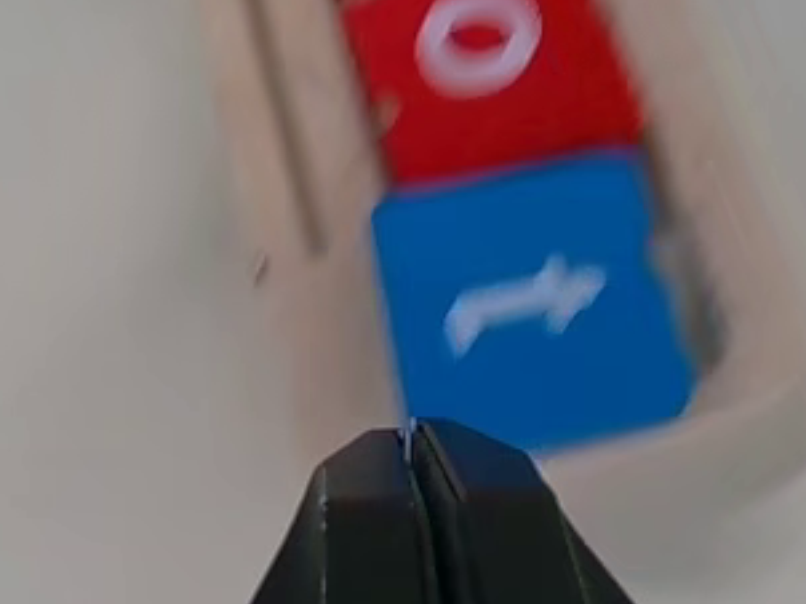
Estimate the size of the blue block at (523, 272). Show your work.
Physical span ~ 3.1 cm
Edge pixels: (502, 176), (562, 445)
Span in pixels = sqrt((562 - 502)**2 + (445 - 176)**2) = 276 px
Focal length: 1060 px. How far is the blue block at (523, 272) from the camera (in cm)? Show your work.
Depth = focal length * physical span / span in pixels = 1060 * 3.1 / 276 = 11.9 cm
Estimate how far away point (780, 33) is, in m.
0.13
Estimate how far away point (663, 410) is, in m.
0.11
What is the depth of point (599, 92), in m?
0.13
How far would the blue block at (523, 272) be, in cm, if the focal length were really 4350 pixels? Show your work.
Depth = focal length * physical span / span in pixels = 4350 * 3.1 / 276 = 48.9 cm
